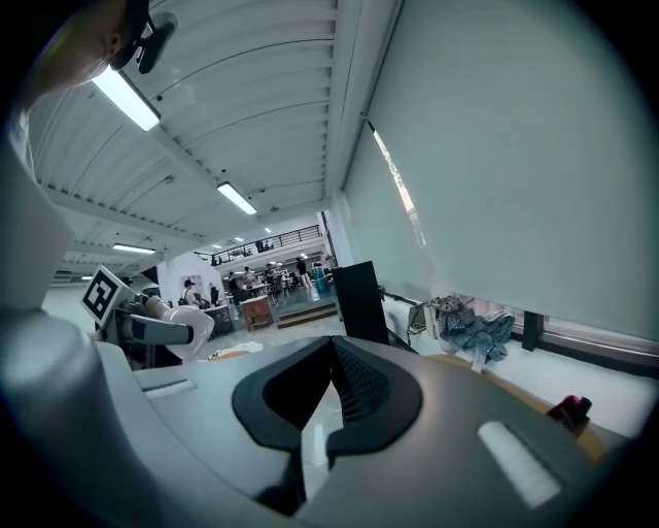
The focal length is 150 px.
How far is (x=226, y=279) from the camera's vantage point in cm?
445.2

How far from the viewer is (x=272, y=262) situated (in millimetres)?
4639

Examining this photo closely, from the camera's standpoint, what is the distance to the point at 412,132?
891 millimetres

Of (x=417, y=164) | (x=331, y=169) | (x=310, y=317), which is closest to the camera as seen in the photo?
(x=417, y=164)

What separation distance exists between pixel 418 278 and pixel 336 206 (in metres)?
2.38

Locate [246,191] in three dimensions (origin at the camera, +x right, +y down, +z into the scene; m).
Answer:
(-1.647, -1.353, 2.662)

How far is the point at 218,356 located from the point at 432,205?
2.83 meters

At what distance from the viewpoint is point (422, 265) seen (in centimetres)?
132.3

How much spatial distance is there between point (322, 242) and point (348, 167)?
261.1 cm

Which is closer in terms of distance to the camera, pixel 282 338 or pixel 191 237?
pixel 282 338

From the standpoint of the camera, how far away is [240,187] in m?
2.47

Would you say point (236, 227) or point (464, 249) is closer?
point (464, 249)

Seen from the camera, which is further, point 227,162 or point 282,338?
point 282,338

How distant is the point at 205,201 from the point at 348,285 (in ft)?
10.21

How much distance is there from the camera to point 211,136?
1.26 m

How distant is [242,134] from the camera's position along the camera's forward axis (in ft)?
4.73

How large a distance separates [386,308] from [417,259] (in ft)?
2.70

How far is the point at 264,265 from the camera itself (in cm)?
459.5

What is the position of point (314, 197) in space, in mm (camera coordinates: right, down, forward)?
(-436, -1642, 3849)

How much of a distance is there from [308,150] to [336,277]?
2060mm

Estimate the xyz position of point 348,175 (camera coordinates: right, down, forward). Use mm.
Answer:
(304, -1511, 2556)

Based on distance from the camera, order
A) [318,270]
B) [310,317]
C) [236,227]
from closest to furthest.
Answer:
[310,317]
[236,227]
[318,270]

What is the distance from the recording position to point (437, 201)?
0.95 metres
